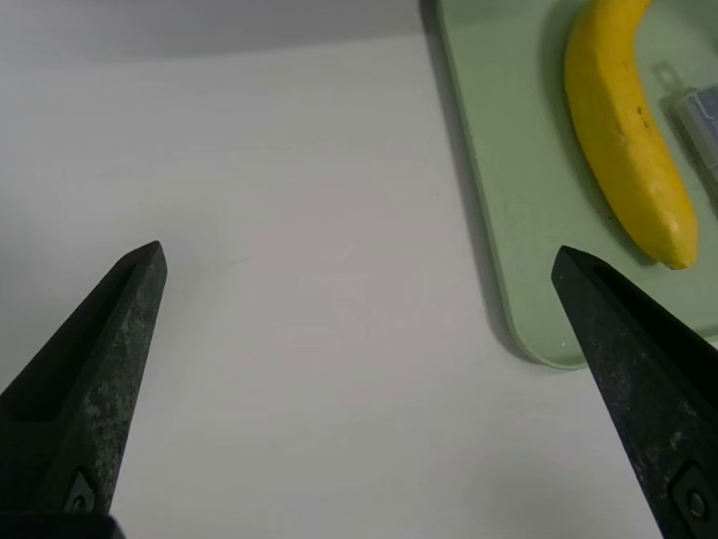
A string stretched from pixel (571, 464) to pixel (246, 17) would measure 33.1 centimetres.
In the depth comparison of pixel (287, 526) and pixel (246, 17), the closer one is pixel (287, 526).
Along the camera's viewing axis, pixel (700, 275) is 34.7 centimetres out.
